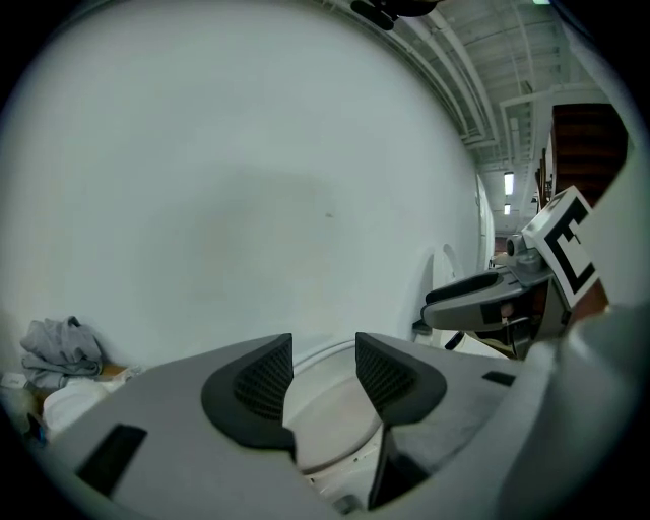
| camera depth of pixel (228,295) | 0.31 meters. |
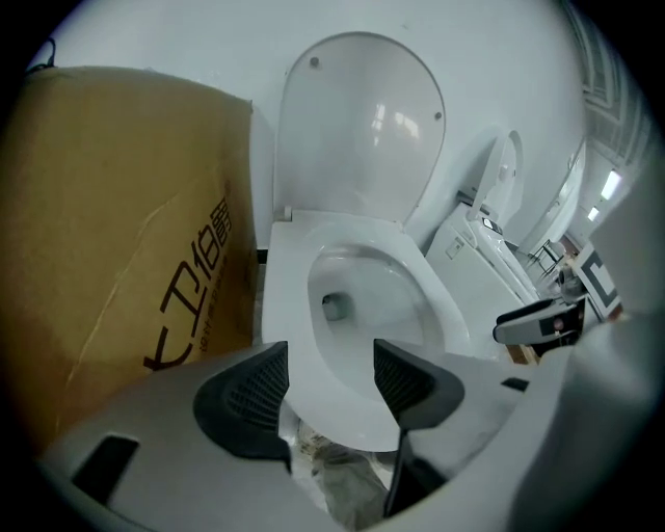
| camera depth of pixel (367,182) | 0.32 meters. |
